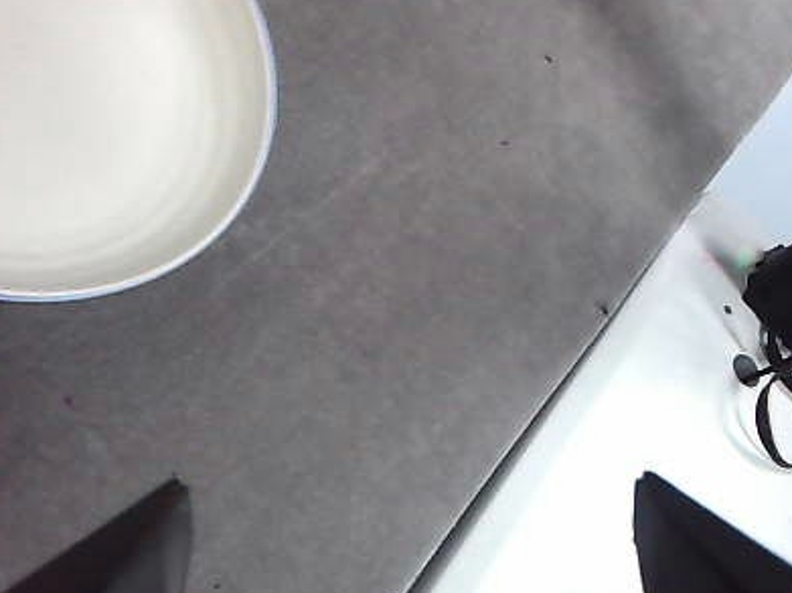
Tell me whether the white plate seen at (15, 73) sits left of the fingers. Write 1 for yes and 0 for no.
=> 1
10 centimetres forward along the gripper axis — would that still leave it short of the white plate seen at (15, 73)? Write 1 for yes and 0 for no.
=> 1
